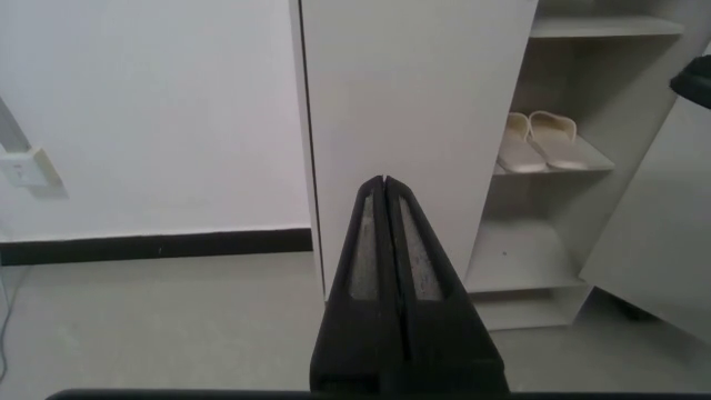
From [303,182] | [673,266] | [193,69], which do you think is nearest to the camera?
[673,266]

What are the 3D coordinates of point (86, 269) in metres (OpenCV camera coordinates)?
(-0.751, 0.185, 1.012)

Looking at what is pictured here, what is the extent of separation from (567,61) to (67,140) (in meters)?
1.14

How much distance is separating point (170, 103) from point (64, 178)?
354 mm

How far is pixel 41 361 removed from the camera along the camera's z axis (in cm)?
81.5

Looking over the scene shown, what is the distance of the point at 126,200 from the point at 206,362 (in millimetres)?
460

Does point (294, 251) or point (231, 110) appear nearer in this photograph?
point (231, 110)

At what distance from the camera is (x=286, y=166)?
0.90 meters

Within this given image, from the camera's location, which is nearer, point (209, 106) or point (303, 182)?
point (209, 106)

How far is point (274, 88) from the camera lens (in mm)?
786

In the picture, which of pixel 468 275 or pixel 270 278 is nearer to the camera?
pixel 468 275

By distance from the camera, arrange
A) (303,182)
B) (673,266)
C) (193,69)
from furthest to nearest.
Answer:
(303,182) → (193,69) → (673,266)

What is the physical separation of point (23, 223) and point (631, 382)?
4.971 feet

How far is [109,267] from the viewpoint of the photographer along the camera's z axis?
3.328 feet

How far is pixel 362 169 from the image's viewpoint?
0.55m

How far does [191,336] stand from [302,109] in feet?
2.18

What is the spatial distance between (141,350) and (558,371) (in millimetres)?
939

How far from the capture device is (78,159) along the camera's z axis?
856mm

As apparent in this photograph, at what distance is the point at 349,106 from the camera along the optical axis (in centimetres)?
48.4

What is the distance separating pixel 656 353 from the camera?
82.7cm

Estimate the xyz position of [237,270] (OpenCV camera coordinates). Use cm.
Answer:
(-32.4, 18.6, 100.4)

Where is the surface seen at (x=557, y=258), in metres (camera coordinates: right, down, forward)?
(0.464, 0.126, 0.831)

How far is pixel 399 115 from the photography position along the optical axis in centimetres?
50.1
